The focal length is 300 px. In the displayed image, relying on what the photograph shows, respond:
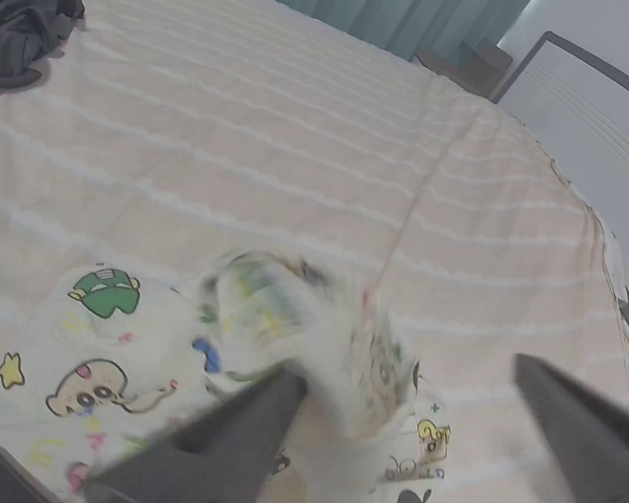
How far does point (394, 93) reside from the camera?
0.726 metres

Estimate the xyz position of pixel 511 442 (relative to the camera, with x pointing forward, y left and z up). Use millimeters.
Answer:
(248, -184, -209)

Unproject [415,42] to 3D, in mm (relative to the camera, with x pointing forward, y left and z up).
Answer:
(1266, -457, 1069)

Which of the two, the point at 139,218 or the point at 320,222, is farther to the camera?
the point at 320,222

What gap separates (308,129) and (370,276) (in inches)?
10.65

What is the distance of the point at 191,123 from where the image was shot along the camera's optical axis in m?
0.382

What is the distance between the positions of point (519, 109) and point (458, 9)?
0.664 metres

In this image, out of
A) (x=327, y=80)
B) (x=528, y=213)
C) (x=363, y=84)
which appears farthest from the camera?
(x=363, y=84)

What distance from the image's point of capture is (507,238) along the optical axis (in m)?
0.427

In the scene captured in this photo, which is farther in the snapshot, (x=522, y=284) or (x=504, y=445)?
(x=522, y=284)

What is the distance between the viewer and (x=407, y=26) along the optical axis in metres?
1.203

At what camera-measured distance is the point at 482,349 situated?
12.36 inches

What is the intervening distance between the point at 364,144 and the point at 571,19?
1179mm

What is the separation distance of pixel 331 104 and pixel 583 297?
57.9 centimetres

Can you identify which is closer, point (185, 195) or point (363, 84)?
point (185, 195)

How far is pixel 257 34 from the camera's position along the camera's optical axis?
2.131ft

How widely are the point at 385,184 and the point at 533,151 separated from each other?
469 mm

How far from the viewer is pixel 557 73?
2.518 ft

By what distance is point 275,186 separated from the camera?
369 mm

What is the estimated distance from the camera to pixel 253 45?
0.603 meters

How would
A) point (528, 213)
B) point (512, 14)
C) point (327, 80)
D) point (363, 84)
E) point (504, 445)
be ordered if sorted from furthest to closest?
point (512, 14)
point (363, 84)
point (327, 80)
point (528, 213)
point (504, 445)

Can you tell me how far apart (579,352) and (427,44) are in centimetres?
156.3

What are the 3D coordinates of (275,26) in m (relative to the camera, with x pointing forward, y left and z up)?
(0.726, 0.146, 0.604)
